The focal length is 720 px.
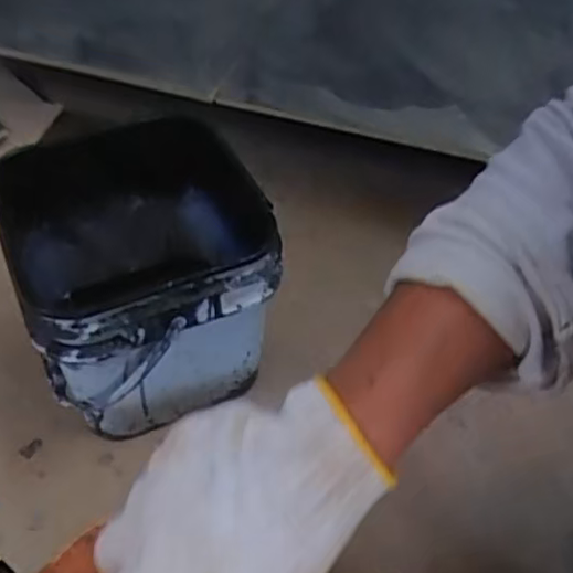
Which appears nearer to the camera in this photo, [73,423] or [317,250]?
[73,423]

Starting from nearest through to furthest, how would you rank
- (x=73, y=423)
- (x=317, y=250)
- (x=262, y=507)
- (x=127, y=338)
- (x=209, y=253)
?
(x=262, y=507) < (x=127, y=338) < (x=73, y=423) < (x=209, y=253) < (x=317, y=250)

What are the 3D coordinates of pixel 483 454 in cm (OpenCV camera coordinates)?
(17.9, 15.3, 65.2)

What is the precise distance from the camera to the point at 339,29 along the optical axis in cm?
100.6

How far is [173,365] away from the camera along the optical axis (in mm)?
609

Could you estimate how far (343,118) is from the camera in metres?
0.813

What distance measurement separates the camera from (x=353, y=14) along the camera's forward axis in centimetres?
102.0

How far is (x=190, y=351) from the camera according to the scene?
0.598 meters

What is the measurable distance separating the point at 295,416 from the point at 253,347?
323 mm

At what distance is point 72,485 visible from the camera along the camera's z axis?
632 millimetres

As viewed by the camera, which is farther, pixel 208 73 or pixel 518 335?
pixel 208 73

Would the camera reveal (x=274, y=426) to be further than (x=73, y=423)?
No

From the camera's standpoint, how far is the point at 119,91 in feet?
2.877

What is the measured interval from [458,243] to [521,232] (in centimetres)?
3.3

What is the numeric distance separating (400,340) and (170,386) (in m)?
0.335

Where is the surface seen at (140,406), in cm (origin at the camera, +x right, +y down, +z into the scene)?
(-12.6, 10.4, 62.7)

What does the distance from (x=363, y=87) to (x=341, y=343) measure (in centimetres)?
32.4

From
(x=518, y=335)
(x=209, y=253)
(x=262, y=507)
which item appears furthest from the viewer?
(x=209, y=253)

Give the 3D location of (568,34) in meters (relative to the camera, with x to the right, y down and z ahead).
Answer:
(0.415, -0.371, 1.045)

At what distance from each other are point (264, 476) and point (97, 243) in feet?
1.499

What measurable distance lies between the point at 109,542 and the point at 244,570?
0.073 metres

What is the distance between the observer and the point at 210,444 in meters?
0.338

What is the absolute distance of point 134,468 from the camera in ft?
2.104
